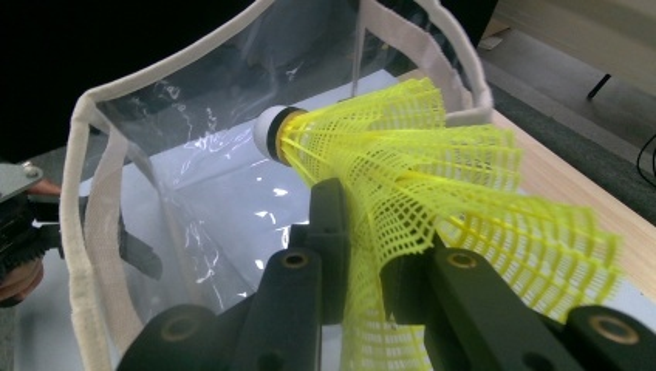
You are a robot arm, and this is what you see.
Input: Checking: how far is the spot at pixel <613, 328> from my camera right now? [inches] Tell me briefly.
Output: Looks like 2.1 inches.
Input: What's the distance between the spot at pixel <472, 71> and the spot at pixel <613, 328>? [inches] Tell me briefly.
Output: Around 6.1 inches.
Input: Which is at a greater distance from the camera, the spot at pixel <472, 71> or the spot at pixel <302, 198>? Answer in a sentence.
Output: My answer is the spot at pixel <302, 198>.
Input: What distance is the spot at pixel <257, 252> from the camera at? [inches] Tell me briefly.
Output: Roughly 13.0 inches.
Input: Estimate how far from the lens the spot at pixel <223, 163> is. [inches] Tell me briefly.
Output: 16.0 inches from the camera.
